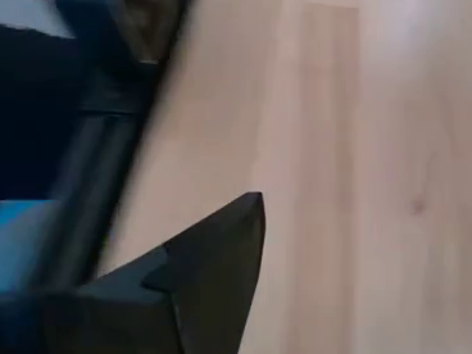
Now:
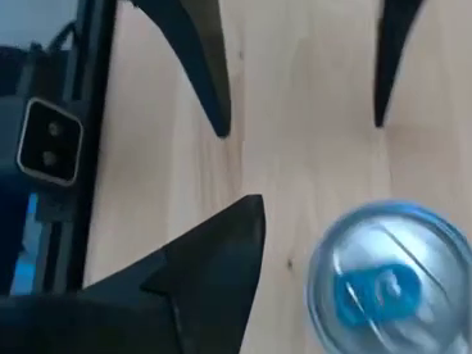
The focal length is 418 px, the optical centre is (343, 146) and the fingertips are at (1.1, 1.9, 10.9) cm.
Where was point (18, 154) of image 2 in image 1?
out of view
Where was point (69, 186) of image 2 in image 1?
[148, 66]
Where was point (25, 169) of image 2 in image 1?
[123, 7]
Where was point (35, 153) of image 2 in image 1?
out of view
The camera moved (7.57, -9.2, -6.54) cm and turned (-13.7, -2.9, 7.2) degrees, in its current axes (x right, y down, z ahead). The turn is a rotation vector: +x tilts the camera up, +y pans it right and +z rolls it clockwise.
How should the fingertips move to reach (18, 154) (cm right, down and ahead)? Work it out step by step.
Match in image 1: out of view, so can't triangulate
Estimated depth ≈ 21.2 cm
Right of the camera ≈ -16.7 cm
Down from the camera ≈ 0.4 cm
Offset = (right, down, depth) - fingertips = (-16.7, 0.4, 21.2) - (1.1, 1.9, 10.9) = (-17.8, -1.5, 10.3) cm
Between the fingers? no
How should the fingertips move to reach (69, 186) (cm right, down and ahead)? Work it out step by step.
Match in image 1: (148, 66)
Lens distortion: small
Corrected for the turn = (148, 66) rotated by (13.7, 2.9, -7.2) degrees = (145, -15)
Disparity in y = -15 - 186 = -201 px
Pixels from centre = -15 - 146 = -161 px
Depth = (focal length * move down - pixels from centre * move ahead) / disparity = (418 * (-9.2) - (-161) * (-6.54)) / (-201) = (-3845.6 - 1052.94) / (-201) = -4898.54 / (-201) = 24.4 cm
Right of the camera ≈ -16.2 cm
Down from the camera ≈ 2.4 cm
Offset = (right, down, depth) - fingertips = (-16.2, 2.4, 24.4) - (1.1, 1.9, 10.9) = (-17.3, 0.5, 13.5) cm
Between the fingers? no
